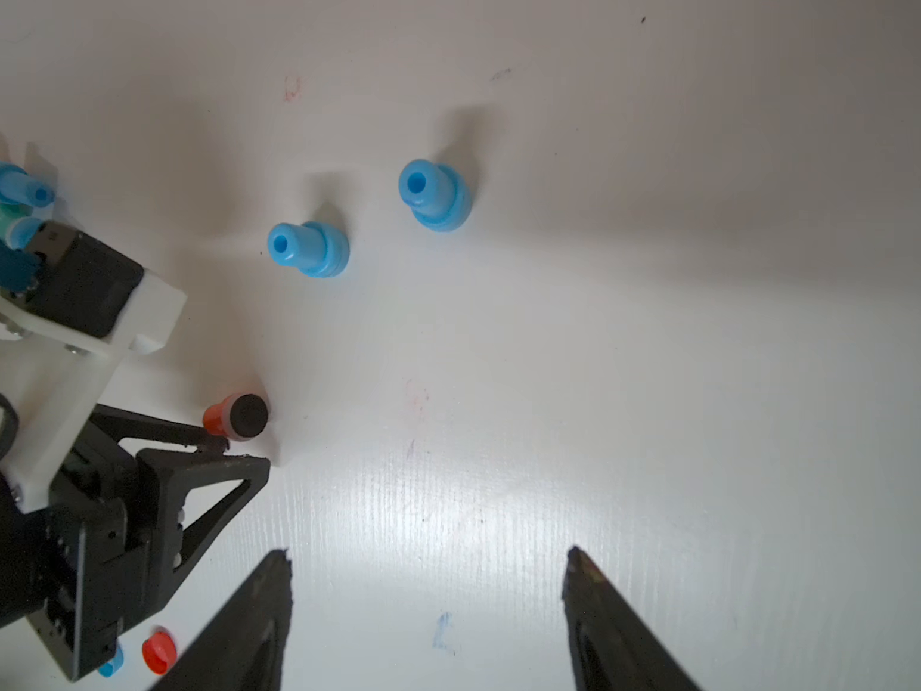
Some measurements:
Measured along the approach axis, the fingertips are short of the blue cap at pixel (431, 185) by 102 millimetres.
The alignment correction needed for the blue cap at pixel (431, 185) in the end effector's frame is 0 millimetres right and 72 millimetres up.
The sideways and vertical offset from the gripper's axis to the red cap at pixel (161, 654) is 199 millimetres left and 233 millimetres down.
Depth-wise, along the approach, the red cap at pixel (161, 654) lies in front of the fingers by 108 millimetres.
